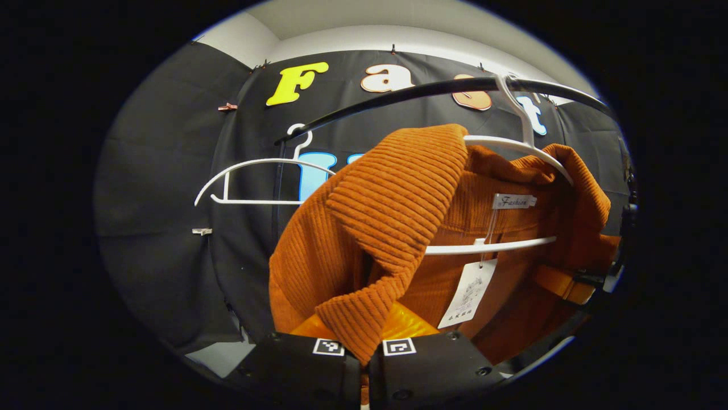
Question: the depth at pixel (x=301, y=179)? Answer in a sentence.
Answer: Its depth is about 26.7 inches.

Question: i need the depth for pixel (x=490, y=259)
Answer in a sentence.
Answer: That's 5.5 inches.

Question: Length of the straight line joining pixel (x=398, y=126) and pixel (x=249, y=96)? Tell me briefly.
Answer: roughly 33.8 inches

